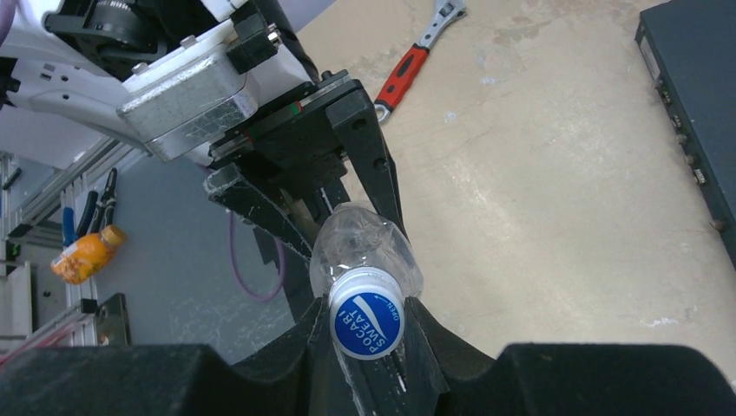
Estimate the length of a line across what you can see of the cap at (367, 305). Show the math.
Actual span ≈ 3.1 cm
Endpoints: (367, 267), (367, 360)
Span in pixels = 360 − 267 = 93 px
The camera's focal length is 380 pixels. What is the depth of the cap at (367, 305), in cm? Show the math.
Distance = focal length × actual span / span in pixels = 380 × 3.1 / 93 = 12.7 cm
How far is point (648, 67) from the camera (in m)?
0.422
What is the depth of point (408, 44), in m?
0.581
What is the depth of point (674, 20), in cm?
39.1
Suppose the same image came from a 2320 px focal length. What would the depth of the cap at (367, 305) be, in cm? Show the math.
Distance = focal length × actual span / span in pixels = 2320 × 3.1 / 93 = 77.3 cm
